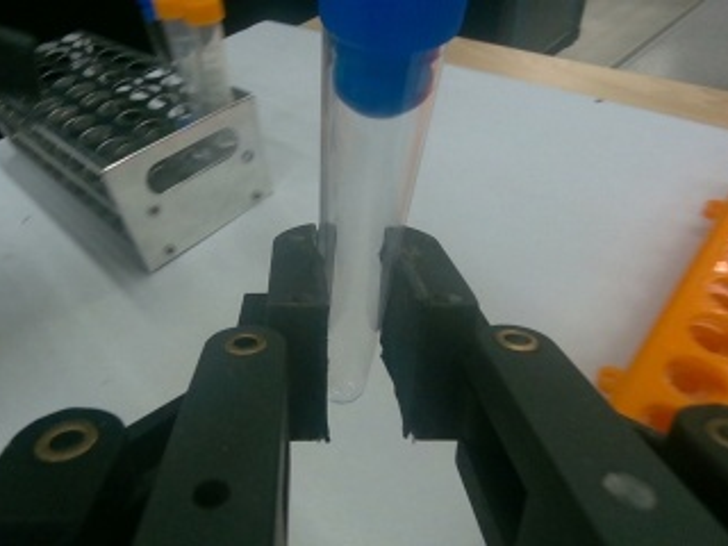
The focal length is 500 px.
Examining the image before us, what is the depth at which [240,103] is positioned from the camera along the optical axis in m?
0.29

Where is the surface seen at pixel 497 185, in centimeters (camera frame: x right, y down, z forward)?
(8.5, -5.7, 33.1)

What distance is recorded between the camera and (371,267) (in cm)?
8.1

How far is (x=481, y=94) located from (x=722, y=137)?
6.57 inches

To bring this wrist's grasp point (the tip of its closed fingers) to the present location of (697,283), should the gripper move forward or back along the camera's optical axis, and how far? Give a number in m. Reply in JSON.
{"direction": "forward", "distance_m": 0.087}

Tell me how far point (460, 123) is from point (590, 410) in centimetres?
35.6

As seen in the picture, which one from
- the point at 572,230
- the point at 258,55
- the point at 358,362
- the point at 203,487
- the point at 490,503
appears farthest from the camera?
the point at 258,55

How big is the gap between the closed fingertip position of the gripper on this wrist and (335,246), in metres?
0.04

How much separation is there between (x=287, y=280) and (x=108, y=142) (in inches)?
9.10

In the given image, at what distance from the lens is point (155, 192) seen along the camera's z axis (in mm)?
273

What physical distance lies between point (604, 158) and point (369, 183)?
0.33m

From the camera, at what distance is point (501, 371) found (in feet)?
0.23

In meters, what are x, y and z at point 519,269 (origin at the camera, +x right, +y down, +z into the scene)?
(0.083, -0.002, 0.277)

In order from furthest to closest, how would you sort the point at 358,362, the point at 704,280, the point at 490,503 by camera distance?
the point at 704,280 → the point at 358,362 → the point at 490,503

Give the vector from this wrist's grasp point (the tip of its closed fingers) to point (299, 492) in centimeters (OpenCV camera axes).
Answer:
(-2.4, 8.2, 8.5)

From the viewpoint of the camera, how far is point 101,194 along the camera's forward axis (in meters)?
0.27

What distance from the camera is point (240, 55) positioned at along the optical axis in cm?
52.0

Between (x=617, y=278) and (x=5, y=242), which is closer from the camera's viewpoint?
(x=617, y=278)

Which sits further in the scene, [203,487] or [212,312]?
[212,312]

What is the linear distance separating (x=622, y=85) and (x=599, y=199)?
0.20m

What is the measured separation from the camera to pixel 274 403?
0.06 m

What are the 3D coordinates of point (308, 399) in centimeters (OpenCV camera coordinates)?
(-0.9, 2.1, 8.0)

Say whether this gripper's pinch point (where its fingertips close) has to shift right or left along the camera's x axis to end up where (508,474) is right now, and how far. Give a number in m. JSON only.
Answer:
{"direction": "right", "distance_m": 0.023}

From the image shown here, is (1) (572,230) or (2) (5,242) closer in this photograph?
(1) (572,230)

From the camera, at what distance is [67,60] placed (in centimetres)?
35.9

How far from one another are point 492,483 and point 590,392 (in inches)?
0.78

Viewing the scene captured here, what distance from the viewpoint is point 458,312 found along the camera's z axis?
78mm
